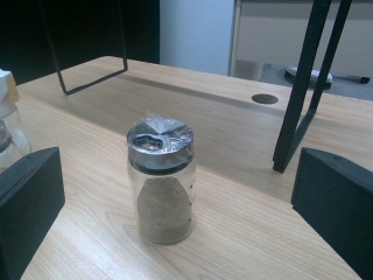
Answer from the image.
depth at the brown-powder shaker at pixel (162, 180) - 9.1 inches
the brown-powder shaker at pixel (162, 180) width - 2.5 inches
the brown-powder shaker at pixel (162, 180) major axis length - 5.3 inches
